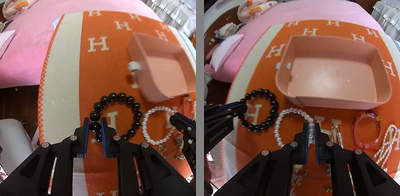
Q: Is the distance from the camera to the gold clip at (335,131) smaller than the distance from the camera to the spot at (332,47)? True or false?
A: true
Q: Is the spot at (265,109) out past 8 cm from the camera? True or false?
A: true
Q: Q: distance between the gold clip at (335,131) and the spot at (332,47)?
A: I'd say 19.1 cm.
Q: Which one's further back, the empty pink box at (336,78) or the spot at (288,178)?
A: It would be the empty pink box at (336,78).
Q: Along the viewing direction, how far away is the spot at (266,44)?
A: About 27.8 cm from the camera.
Q: From where this photo was taken, how far away is the spot at (317,30)?
A: 26.3 cm.
Q: What's the 3D distance the spot at (342,74) to the empty pink box at (336,78)?
A: They're about 1.7 cm apart.
Q: Are the camera and the spot at (342,74) separated by more than 40 cm? True or false?
A: false
